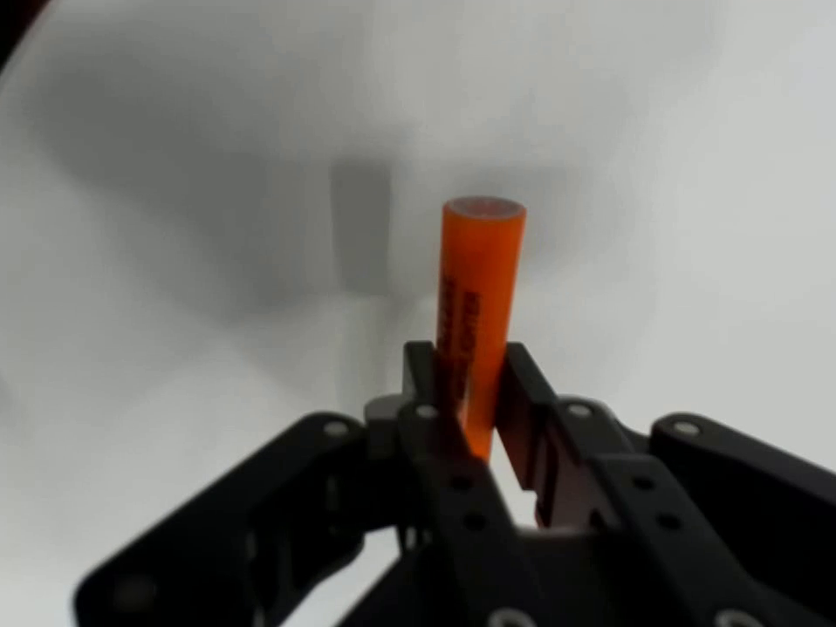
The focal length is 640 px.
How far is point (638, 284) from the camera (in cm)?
22.7
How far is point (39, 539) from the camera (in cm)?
25.8
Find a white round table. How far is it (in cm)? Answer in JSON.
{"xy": [132, 453], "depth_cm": 24.5}
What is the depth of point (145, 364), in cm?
23.0
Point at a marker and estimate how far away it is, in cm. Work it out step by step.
Position in the image: (482, 270)
Endpoints: (437, 321), (507, 332)
Span in pixels = √((507 − 437)² + (332 − 321)²) = 71 px
Actual span ≈ 1.7 cm
Distance = focal length × actual span ÷ span in pixels = 640 × 1.7 ÷ 71 = 15.3 cm
